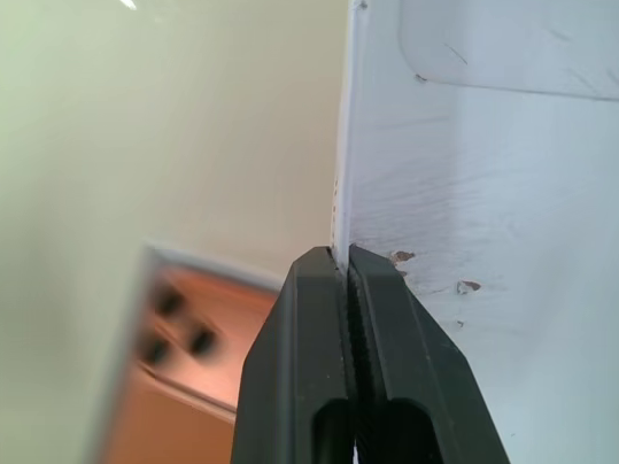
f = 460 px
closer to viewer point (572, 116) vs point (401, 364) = point (401, 364)
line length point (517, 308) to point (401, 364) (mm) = 62
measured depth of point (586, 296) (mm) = 112
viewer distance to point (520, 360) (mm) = 111
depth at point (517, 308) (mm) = 111
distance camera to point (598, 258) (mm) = 113
